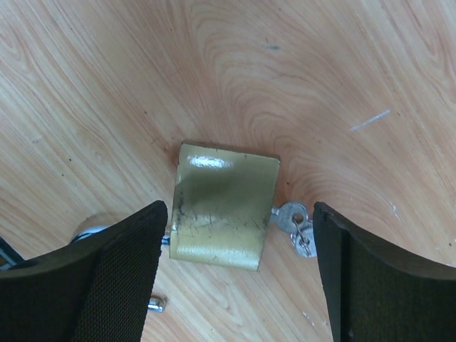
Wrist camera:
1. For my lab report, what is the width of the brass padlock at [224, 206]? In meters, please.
Approximately 0.051 meters.
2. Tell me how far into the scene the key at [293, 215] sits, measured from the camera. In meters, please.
The camera is 0.168 meters from the key at [293, 215].
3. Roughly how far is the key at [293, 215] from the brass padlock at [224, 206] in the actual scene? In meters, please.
Straight line: 0.040 meters.
